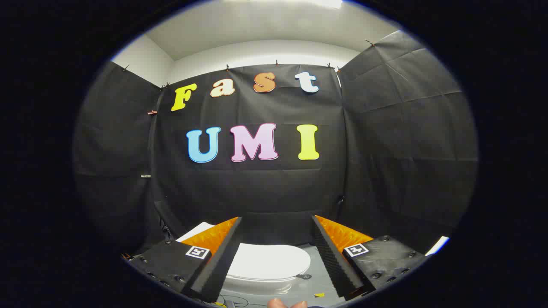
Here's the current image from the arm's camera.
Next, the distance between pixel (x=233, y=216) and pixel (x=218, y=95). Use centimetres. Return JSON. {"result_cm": 124.4}
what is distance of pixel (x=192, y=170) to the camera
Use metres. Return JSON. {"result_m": 1.034}
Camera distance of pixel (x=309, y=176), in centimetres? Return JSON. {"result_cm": 103.4}
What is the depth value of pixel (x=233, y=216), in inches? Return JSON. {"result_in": 41.1}
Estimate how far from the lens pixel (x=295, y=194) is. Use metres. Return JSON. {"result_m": 1.035}
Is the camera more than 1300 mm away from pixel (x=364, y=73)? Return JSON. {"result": false}
